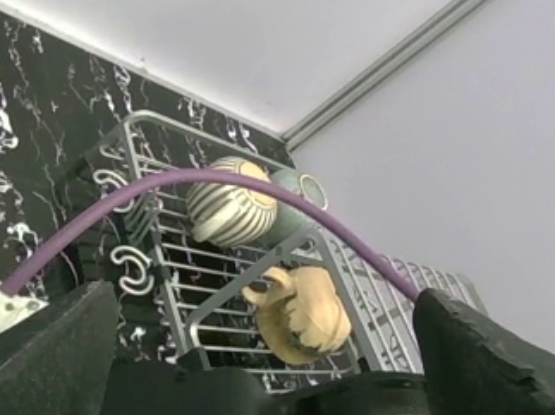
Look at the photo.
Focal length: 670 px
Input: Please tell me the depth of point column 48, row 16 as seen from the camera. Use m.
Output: 0.852 m
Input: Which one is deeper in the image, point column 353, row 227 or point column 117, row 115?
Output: Point column 353, row 227
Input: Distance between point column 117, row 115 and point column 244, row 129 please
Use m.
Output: 0.305 m
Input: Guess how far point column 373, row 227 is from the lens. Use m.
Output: 1.121 m
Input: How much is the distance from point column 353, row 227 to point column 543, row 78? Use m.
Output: 0.380 m
